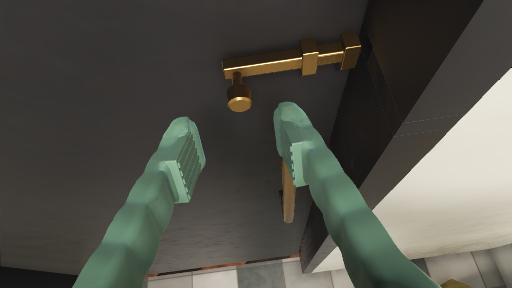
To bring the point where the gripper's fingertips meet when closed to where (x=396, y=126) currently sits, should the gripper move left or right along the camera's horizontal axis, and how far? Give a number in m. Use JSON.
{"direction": "right", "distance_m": 0.103}

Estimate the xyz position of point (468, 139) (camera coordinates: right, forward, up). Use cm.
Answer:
(15.8, 22.9, 0.3)

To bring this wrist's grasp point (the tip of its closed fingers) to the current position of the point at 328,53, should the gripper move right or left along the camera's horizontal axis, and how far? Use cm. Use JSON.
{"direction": "right", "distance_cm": 6.4}

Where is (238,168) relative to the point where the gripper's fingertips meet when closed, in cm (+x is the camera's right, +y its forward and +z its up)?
(-1.4, 25.3, -3.8)

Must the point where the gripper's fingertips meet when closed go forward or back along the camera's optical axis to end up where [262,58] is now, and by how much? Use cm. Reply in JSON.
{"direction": "forward", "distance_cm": 5.5}

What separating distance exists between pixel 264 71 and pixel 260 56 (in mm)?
12

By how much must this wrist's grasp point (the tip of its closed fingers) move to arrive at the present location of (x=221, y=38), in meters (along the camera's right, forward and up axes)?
(-0.014, 0.043, 0.071)

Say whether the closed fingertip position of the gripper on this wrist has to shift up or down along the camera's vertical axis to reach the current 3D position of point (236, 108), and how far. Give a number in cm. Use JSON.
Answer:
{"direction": "up", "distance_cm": 2.2}

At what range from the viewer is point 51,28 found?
0.641 ft

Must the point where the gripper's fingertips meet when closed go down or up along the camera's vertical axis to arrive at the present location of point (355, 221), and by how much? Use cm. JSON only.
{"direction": "down", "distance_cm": 2.8}

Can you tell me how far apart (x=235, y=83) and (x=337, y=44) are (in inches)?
3.24

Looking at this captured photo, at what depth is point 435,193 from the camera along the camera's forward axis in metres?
0.360

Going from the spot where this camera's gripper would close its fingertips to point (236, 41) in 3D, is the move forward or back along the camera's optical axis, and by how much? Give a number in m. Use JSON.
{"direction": "forward", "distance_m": 0.047}

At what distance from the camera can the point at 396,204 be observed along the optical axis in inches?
15.22

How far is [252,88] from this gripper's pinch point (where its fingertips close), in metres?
0.108

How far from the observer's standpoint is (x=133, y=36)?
208 millimetres

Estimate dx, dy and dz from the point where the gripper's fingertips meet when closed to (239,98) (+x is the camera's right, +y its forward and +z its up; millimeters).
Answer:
(-1, 37, 28)

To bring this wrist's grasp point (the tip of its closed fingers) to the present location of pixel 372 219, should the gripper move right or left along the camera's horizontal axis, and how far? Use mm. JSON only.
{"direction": "right", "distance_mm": 46}

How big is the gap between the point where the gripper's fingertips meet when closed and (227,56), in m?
0.087
